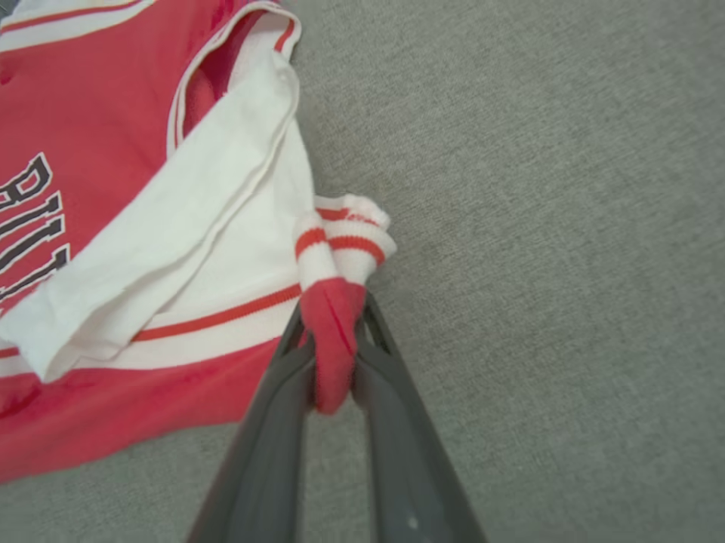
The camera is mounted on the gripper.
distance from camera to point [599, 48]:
14.0 cm
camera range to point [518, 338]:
12.2 cm
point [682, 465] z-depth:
10.8 cm
